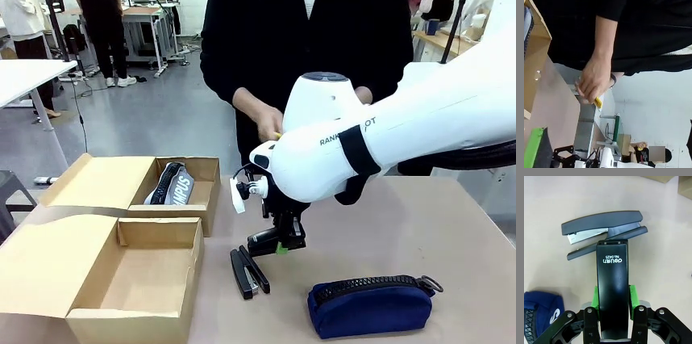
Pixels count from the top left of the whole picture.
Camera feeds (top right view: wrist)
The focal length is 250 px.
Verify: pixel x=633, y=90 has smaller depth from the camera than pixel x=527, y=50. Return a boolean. false
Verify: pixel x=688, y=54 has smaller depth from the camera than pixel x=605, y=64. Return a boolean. false
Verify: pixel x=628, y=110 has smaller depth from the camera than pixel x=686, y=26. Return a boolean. false
